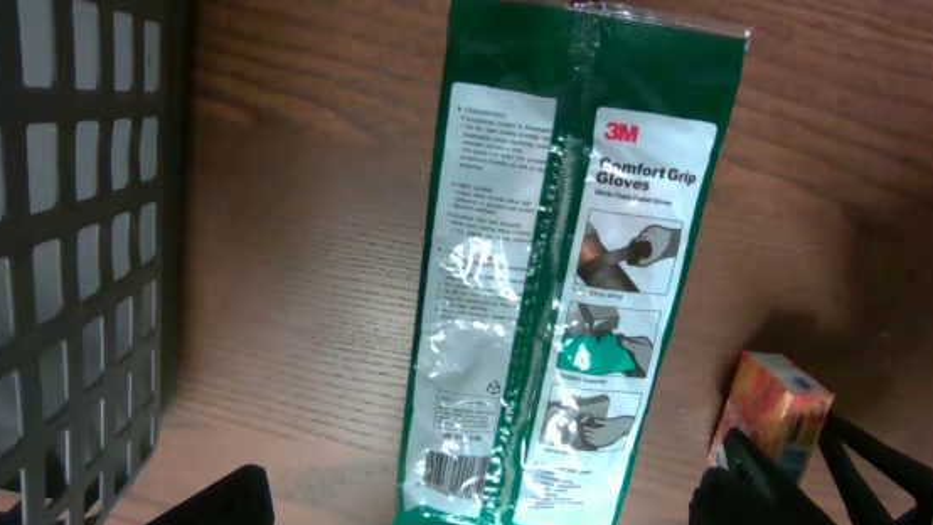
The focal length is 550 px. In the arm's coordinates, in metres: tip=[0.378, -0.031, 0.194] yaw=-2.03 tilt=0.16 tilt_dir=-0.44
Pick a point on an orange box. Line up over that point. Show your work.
Orange box: pixel (778, 406)
Spot straight below the gripper: (477, 258)
Gap right in the picture ≈ 0.146 m
Gap up in the picture ≈ -0.062 m
Picture right, in the arm's axes = (cos(yaw), sin(yaw)) = (cos(-2.03), sin(-2.03)) = (-0.443, -0.896)
Picture up, in the arm's axes = (-sin(yaw), cos(yaw)) = (0.896, -0.443)
Move = gap right * picture right + gap up * picture up = 0.146 * (-0.443, -0.896) + (-0.062) * (0.896, -0.443) = (-0.120, -0.103) m
New position = tip + move = (0.378, -0.031) + (-0.120, -0.103) = (0.258, -0.134) m
Distance to move = sqrt((-0.120)^2 + (-0.103)^2) = 0.158 m
Lined up to begin with (within 0.02 m)? 0.158 >= 0.02, so no
